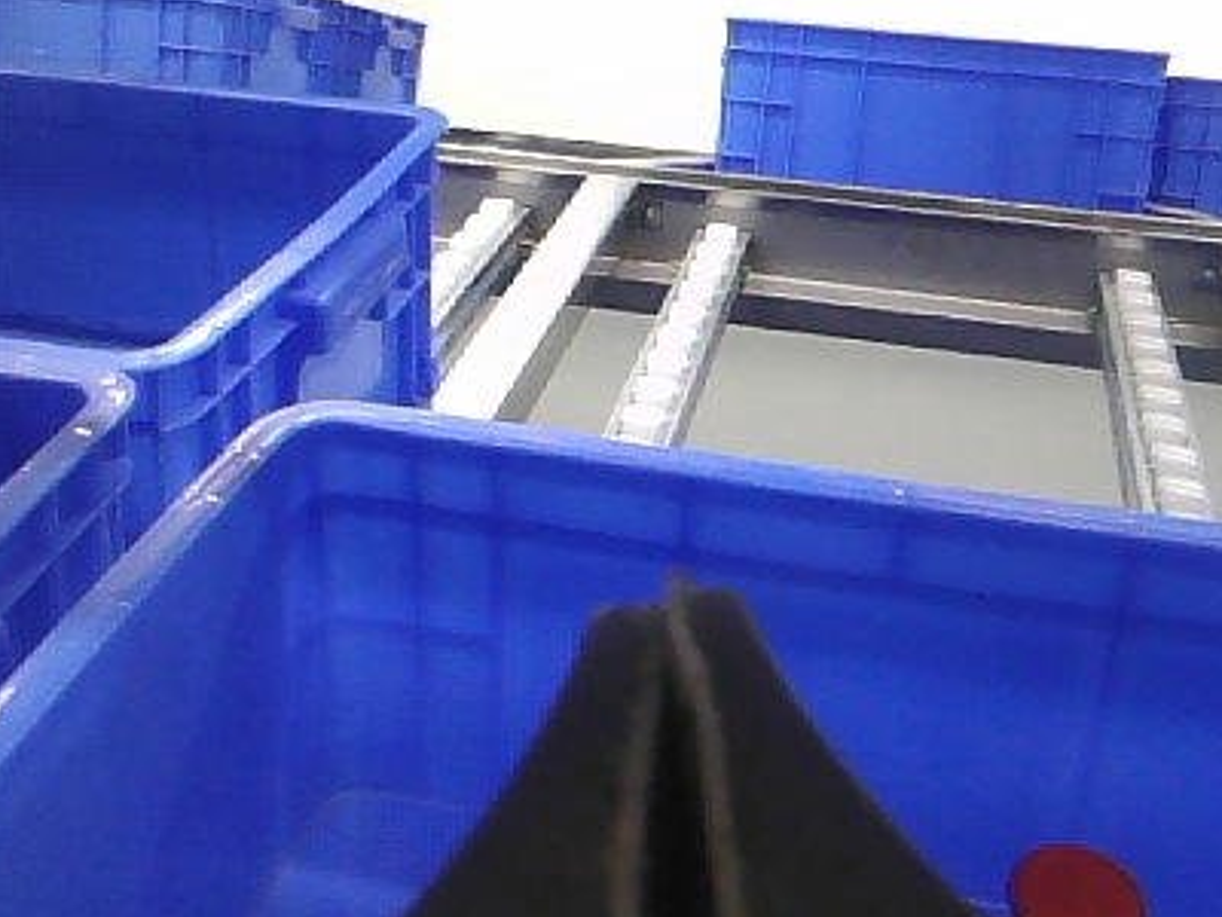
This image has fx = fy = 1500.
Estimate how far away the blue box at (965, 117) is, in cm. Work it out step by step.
True size ≈ 42.4 cm
Edge pixels: (722, 97), (1157, 133)
Apparent size = √((1157 - 722)² + (133 - 97)²) = 436 px
Distance from the camera = focal length · true size / apparent size = 1500 · 42.4 / 436 = 145.9 cm
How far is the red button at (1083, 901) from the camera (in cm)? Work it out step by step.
True size ≈ 3.7 cm
Edge pixels: (1012, 901), (1141, 901)
Apparent size = 1141 - 1012 = 129 px
Distance from the camera = focal length · true size / apparent size = 1500 · 3.7 / 129 = 43.0 cm
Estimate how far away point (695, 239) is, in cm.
114.5
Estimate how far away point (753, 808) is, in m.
0.083
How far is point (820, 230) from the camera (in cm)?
115.8
